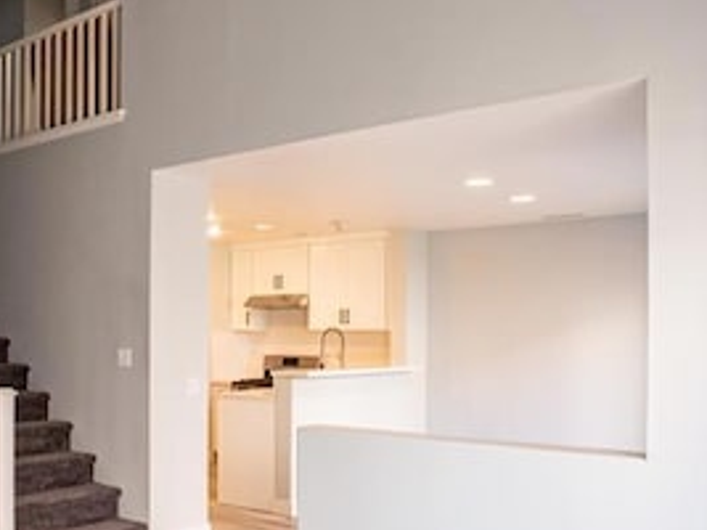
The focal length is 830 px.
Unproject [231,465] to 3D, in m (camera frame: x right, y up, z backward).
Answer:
(-1.02, -1.67, -6.75)

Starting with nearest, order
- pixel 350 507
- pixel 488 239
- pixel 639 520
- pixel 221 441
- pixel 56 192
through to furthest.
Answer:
pixel 639 520 < pixel 350 507 < pixel 56 192 < pixel 221 441 < pixel 488 239

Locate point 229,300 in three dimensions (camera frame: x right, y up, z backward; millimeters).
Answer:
(-1444, -414, -9389)

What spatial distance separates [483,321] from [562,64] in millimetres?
4707

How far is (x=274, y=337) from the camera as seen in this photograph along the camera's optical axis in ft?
30.9

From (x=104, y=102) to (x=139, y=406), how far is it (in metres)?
2.10

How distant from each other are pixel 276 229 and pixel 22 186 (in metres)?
2.77

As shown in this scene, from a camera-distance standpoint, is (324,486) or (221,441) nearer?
(324,486)

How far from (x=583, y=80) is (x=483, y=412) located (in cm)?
502

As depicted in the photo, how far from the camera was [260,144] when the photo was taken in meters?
4.70

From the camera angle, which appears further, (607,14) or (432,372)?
(432,372)

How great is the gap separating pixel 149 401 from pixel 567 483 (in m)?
2.65

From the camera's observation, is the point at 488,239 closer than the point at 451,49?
No

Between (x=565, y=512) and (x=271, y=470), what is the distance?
323 cm

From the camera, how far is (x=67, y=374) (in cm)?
561

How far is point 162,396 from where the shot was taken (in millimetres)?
5236

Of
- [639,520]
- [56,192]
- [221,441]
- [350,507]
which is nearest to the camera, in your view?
[639,520]

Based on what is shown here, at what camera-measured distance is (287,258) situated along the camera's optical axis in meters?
8.76

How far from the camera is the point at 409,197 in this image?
6.43 metres

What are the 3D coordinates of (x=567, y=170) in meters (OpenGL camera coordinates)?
(1.32, 0.59, -5.58)

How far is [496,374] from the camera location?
8.15 m

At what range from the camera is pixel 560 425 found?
25.9ft

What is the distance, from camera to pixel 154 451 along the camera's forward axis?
5.16 meters
